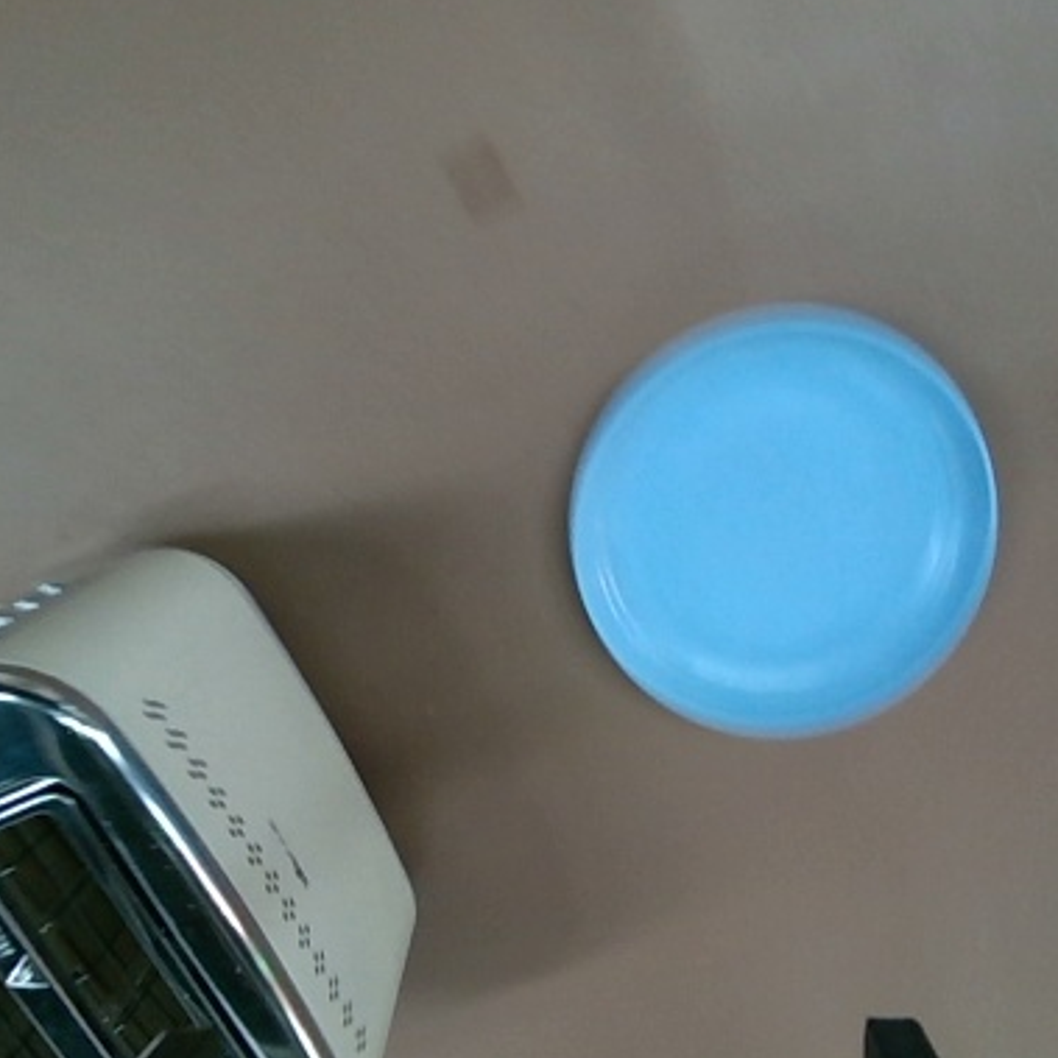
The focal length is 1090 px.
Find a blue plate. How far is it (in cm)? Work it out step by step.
Location: (783, 520)
Endpoints: (784, 308), (784, 735)
Size in pixels = 735 - 308 = 427 px
Real size ≈ 20.5 cm
Depth = focal length · real size / size in pixels = 1090 · 20.5 / 427 = 52.3 cm
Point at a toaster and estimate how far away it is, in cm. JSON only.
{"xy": [82, 833], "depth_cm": 36.2}
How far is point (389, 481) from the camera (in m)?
0.51
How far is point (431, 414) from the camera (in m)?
0.50
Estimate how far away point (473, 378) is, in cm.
49.6
